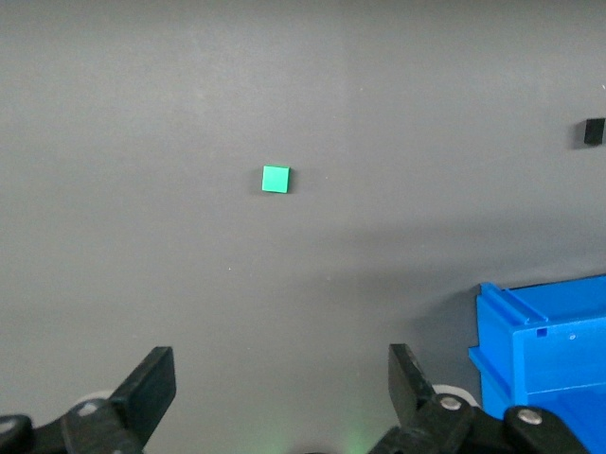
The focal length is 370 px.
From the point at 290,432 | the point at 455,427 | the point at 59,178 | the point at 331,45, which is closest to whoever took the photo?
the point at 455,427

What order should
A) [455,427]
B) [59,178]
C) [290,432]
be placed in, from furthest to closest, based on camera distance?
[290,432]
[59,178]
[455,427]

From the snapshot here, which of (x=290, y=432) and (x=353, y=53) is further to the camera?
(x=290, y=432)

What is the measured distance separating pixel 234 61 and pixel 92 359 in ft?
1.787

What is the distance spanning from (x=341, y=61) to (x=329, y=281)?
330 millimetres

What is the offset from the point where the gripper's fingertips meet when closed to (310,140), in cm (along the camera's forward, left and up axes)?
(37.7, -1.6, 19.6)

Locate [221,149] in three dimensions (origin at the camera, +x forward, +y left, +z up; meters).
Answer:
(0.544, 0.126, 0.121)

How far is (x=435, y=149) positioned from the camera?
21.38 inches

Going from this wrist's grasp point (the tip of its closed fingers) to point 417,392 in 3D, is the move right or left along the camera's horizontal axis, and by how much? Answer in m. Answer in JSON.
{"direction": "right", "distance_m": 0.045}

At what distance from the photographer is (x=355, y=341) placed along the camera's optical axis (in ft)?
2.025

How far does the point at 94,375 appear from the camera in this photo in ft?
2.083

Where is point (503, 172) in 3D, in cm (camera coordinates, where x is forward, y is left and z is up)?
(55.1, -29.8, 8.8)

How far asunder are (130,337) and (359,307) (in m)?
0.389

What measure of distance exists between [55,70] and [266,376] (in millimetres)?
573

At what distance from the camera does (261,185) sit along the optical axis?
0.557 meters

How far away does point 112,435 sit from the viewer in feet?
0.296

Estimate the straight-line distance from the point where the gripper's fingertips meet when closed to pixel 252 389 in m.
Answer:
0.529

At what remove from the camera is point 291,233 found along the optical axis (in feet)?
1.883

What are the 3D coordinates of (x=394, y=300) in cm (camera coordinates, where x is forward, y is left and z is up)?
(60.0, -14.5, -11.3)

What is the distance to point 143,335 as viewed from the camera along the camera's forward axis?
615 millimetres

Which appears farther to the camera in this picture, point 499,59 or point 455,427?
point 499,59

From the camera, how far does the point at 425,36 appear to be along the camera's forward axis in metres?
0.507

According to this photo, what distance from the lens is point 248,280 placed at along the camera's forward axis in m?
0.592

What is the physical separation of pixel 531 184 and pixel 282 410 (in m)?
0.558

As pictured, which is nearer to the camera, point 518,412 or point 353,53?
point 518,412

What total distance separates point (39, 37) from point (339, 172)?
0.461 metres

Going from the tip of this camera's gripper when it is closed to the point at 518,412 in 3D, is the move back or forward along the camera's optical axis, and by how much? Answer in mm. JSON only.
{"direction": "back", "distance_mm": 65}
